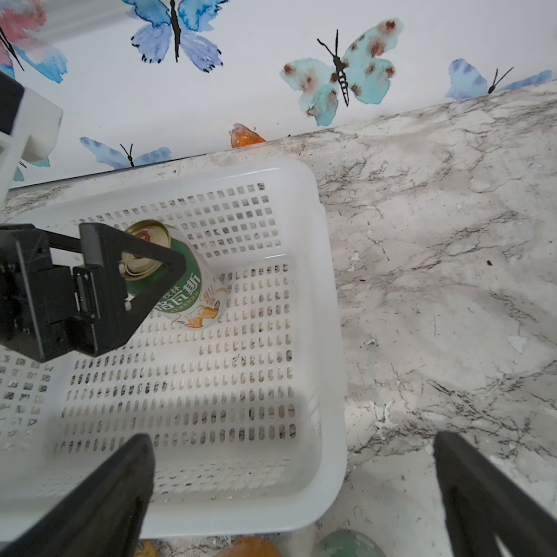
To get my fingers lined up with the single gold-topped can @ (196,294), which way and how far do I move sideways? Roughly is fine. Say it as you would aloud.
eight centimetres left
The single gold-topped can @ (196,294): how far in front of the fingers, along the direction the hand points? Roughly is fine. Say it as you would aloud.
eighteen centimetres
